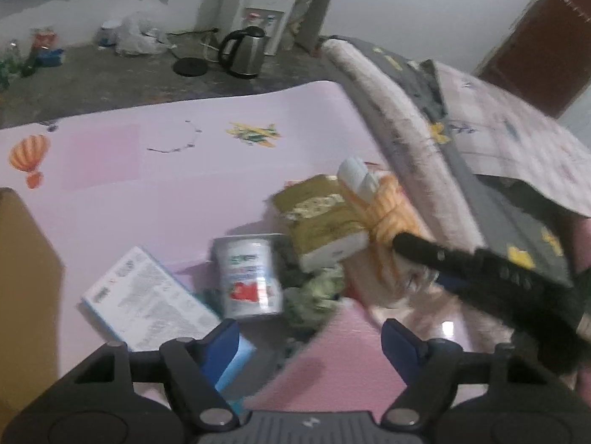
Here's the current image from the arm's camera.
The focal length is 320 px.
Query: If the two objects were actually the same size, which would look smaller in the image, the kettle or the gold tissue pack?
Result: the kettle
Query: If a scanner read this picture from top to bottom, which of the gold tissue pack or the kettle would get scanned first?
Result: the kettle
